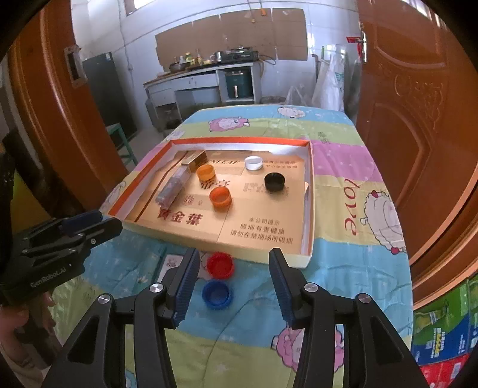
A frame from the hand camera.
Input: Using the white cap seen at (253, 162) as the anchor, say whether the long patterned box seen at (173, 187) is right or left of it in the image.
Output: left
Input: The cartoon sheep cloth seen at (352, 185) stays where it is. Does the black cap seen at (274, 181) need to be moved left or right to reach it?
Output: right
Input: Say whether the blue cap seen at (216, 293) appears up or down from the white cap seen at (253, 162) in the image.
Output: down
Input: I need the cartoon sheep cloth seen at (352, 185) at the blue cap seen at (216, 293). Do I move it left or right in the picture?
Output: left
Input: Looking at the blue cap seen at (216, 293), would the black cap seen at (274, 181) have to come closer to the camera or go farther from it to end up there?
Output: closer
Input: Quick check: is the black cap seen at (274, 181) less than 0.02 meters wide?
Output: no
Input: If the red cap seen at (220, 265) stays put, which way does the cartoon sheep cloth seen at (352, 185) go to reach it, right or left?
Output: left
